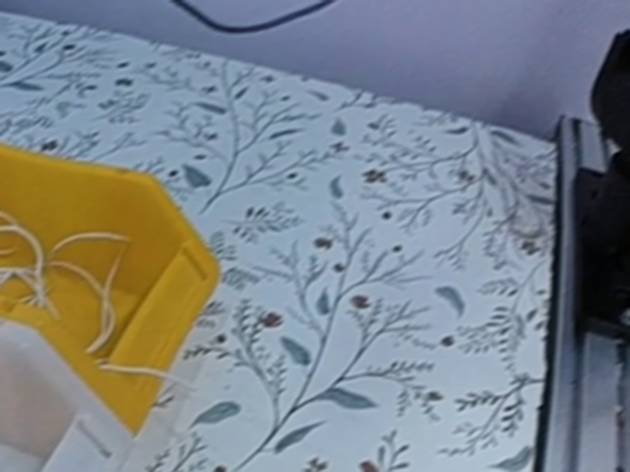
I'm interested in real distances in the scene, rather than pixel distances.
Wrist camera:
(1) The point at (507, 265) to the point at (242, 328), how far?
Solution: 18.9 centimetres.
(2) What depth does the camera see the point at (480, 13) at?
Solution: 63.0 centimetres.
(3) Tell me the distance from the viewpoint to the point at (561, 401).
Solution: 36.4 centimetres.
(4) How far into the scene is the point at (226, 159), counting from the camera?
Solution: 51.7 centimetres.
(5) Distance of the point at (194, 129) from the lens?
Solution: 54.6 centimetres.
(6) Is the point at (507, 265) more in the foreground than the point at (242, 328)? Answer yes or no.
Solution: No.
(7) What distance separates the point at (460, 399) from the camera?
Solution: 35.8 centimetres.
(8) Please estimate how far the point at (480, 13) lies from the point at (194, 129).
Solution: 29.9 centimetres.
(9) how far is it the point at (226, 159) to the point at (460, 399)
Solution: 25.8 centimetres.
